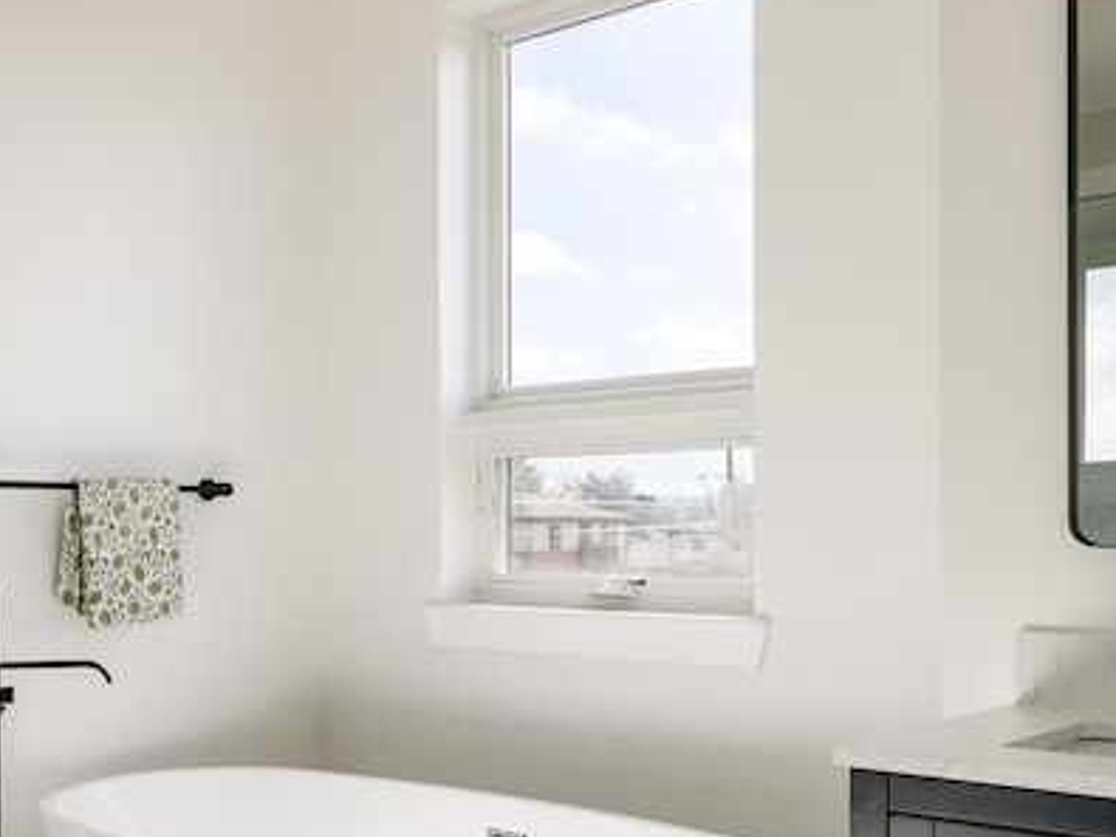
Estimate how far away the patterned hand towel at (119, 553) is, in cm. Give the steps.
Edge pixels: (119, 477), (119, 627)
Physical size ≈ 33.9 cm
Apparent size = 627 − 477 = 150 px
Focal length ≈ 1390 px
Depth = focal length × physical size ÷ apparent size = 1390 × 33.9 ÷ 150 = 314.1 cm
